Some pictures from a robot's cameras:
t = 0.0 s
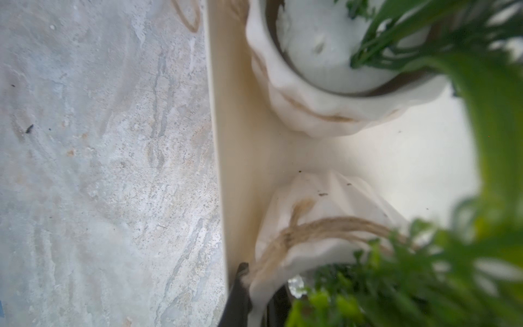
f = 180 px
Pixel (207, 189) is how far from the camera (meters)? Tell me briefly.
The depth is 0.167 m.
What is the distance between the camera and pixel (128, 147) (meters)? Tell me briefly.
It's 0.178 m away.
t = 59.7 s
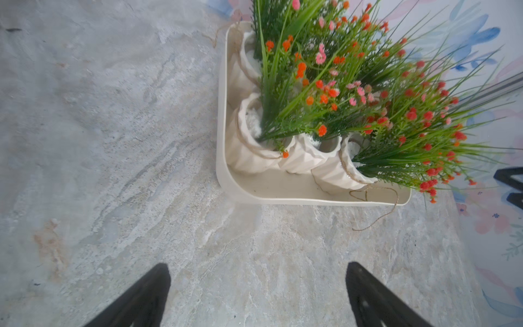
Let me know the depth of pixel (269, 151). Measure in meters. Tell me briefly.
It's roughly 0.216 m from the lens.
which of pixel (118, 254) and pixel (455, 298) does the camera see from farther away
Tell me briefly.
Looks like pixel (455, 298).
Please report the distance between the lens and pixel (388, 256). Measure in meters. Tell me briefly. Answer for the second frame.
About 0.375 m from the camera.
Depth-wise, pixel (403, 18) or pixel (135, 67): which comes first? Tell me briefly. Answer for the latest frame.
Pixel (135, 67), it seems.
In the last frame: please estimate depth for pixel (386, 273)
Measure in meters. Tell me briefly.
0.359 m or so.
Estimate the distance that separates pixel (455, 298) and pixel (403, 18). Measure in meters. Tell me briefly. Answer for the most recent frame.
About 0.609 m.
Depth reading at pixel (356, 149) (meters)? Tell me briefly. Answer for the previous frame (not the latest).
The camera is 0.138 m from pixel (356, 149).
